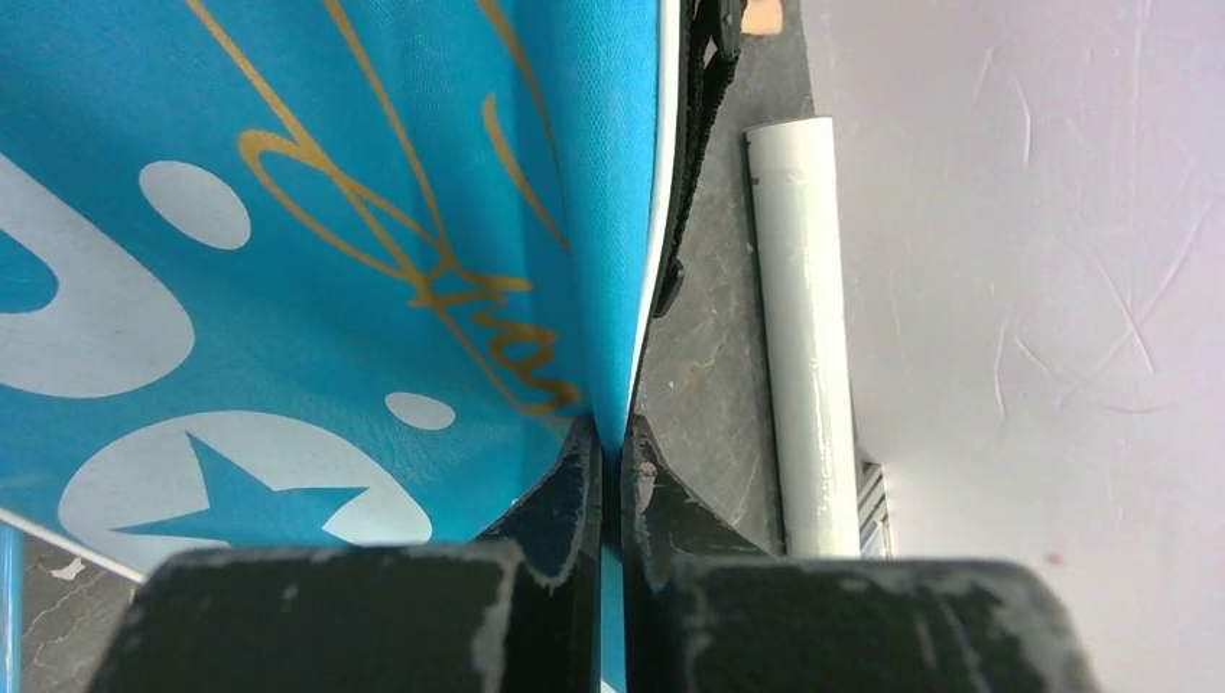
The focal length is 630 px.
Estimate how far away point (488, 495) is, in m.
0.18
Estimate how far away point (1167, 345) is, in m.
0.51
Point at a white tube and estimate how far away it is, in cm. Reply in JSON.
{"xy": [789, 145], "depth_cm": 46.0}
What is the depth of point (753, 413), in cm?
53.7
